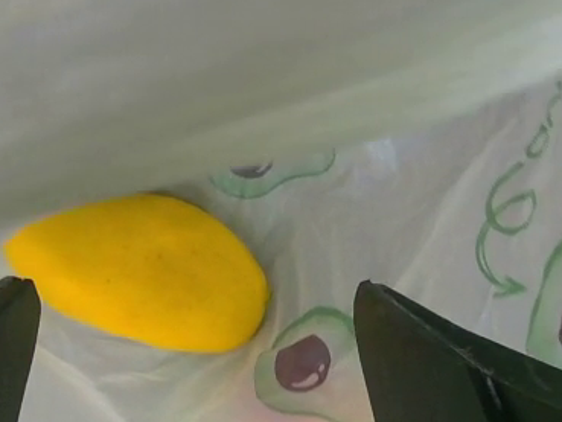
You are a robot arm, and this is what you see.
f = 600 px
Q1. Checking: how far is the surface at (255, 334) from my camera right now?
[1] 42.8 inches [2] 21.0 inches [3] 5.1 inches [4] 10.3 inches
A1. [4] 10.3 inches

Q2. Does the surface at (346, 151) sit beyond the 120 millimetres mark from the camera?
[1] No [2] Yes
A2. [2] Yes

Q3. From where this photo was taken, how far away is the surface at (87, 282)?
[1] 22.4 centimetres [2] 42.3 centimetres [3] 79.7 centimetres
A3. [1] 22.4 centimetres

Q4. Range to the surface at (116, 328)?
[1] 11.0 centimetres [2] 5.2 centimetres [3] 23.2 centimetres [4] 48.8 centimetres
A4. [3] 23.2 centimetres

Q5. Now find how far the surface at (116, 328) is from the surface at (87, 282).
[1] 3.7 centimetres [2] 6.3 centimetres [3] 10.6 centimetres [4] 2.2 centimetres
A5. [4] 2.2 centimetres

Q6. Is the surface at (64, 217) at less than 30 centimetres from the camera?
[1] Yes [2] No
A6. [1] Yes

